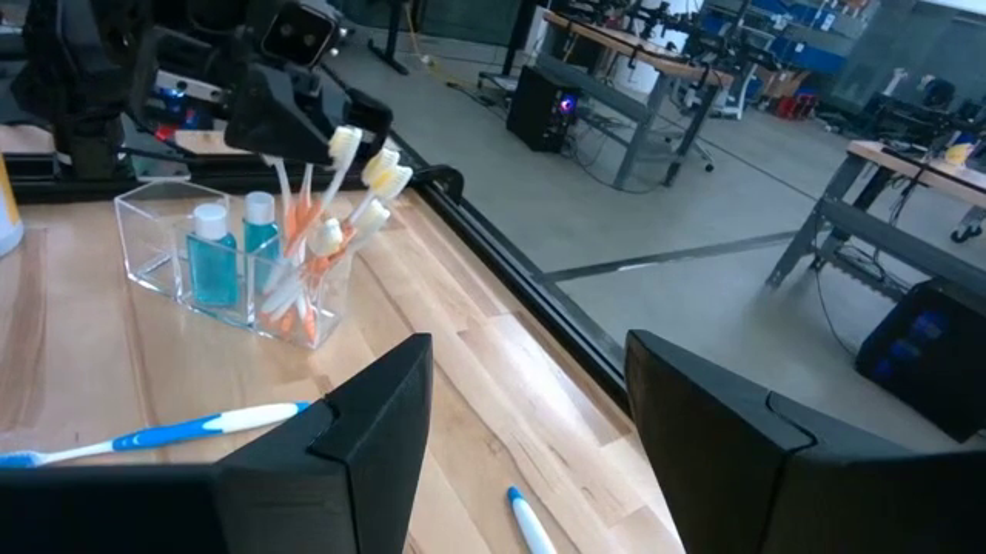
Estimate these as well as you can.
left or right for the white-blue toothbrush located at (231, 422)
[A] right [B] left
B
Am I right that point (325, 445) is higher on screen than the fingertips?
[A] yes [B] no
B
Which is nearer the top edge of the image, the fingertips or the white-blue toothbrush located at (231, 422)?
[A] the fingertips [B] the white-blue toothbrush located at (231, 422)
A
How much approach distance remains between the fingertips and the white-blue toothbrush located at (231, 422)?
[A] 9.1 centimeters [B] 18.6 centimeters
B
